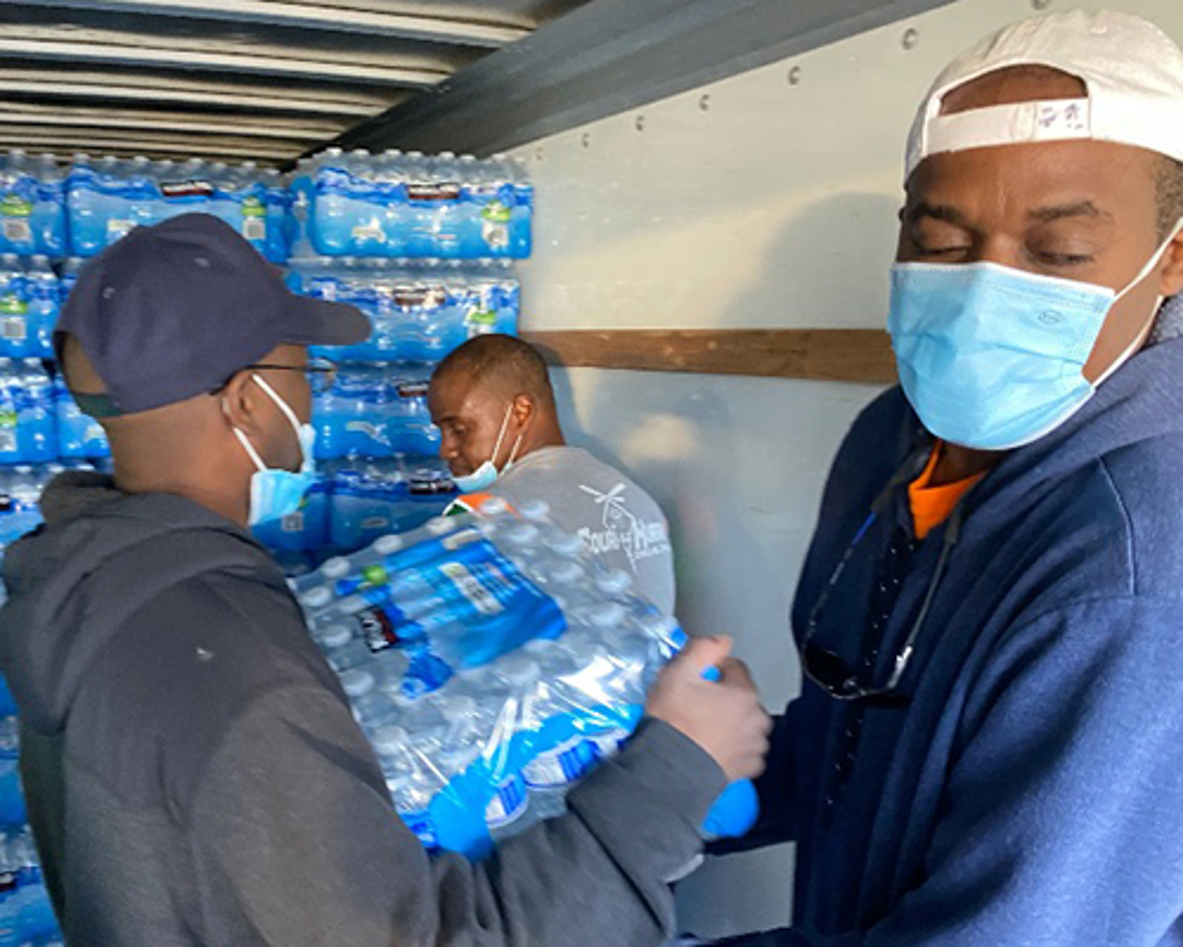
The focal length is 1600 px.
> Let me know the depth of the case of bottled water at (488, 666).
Approximately 47.3 inches
> The navy blue baseball cap at (188, 313) is bigger or the case of bottled water at (488, 666) is bigger?
The case of bottled water
> width check, the blue surgical mask at (997, 349) vs 4 inches: is it wider
Yes
> How far off is the case of bottled water at (488, 666) from the white face mask at (280, 481)?
Approximately 10.4 inches
